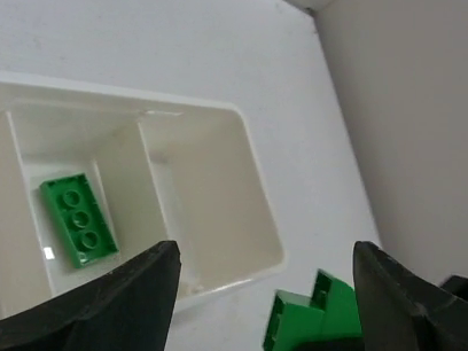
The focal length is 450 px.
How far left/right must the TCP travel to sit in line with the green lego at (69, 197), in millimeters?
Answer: Left: 151 millimeters.
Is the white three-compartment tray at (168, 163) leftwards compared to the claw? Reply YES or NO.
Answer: YES.
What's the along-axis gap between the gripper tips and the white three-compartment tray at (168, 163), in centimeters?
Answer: 20.6 centimeters.
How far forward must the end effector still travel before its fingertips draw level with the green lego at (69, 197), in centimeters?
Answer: 12.2 centimeters.
